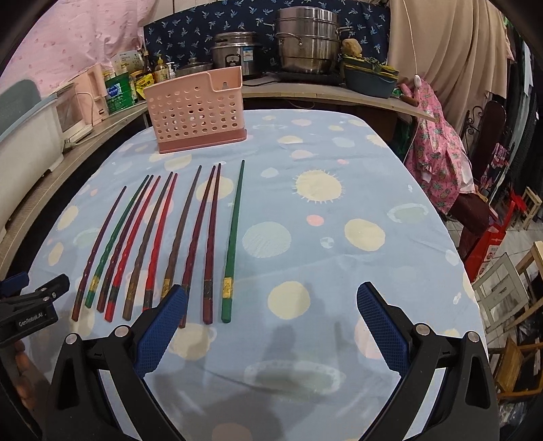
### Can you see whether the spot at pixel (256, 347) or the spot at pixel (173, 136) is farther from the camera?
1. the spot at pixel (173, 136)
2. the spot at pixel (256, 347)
1.

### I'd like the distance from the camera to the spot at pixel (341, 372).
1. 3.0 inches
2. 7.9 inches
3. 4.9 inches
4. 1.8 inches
3.

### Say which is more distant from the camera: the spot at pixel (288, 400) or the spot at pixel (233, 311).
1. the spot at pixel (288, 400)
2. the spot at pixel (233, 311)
2.

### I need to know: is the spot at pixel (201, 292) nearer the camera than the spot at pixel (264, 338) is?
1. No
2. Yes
1.

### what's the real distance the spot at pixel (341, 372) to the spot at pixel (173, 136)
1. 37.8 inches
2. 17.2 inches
2.

